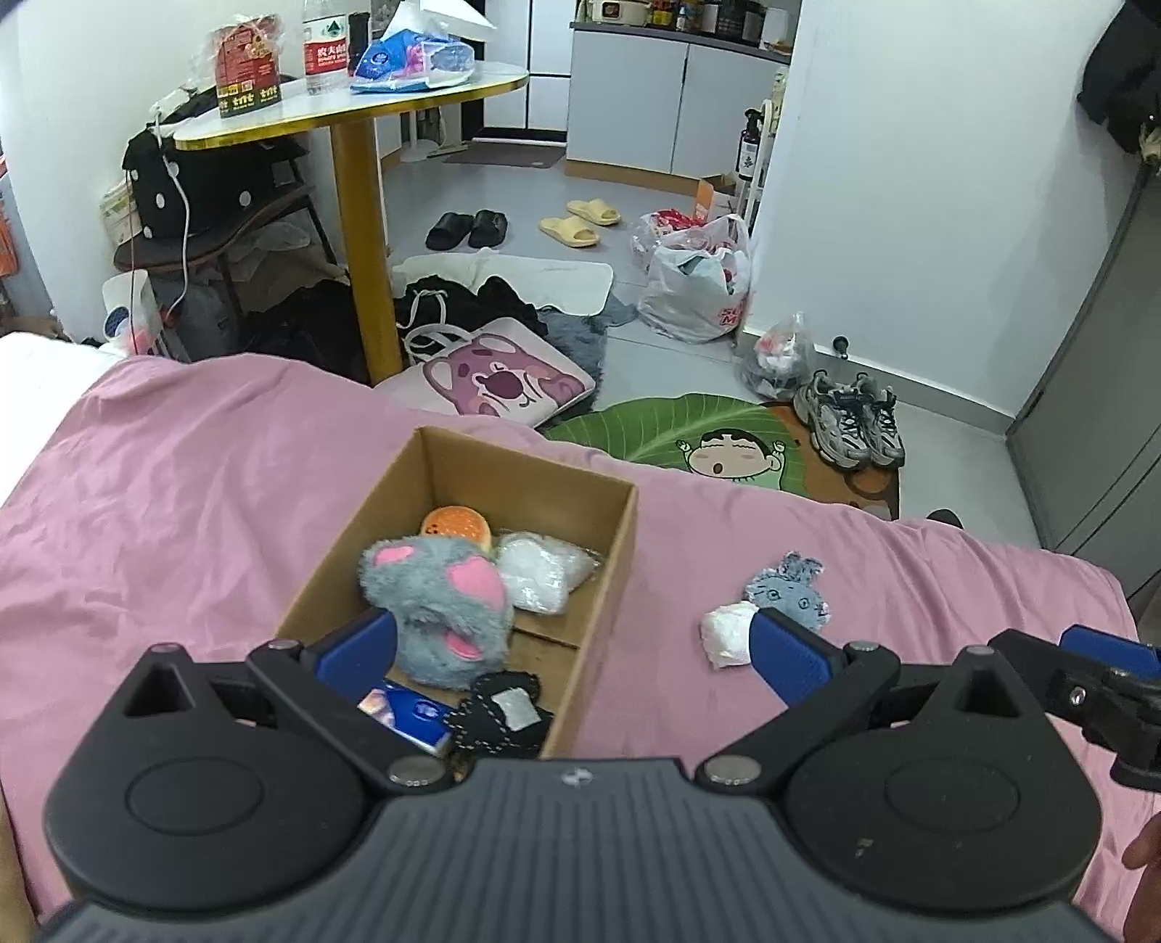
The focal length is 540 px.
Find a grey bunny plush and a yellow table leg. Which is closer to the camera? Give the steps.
Grey bunny plush: pixel (445, 597), depth ≈ 28.1 cm
Yellow table leg: pixel (353, 142), depth ≈ 67.1 cm
Comparison: 28.1 < 67.1
Closer to the camera: grey bunny plush
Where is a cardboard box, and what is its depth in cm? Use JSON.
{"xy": [522, 492], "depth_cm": 36.0}
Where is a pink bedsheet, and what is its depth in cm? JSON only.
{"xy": [187, 495], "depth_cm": 40.1}
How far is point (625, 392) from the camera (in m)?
1.219
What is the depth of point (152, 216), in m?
0.821
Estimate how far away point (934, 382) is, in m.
1.235
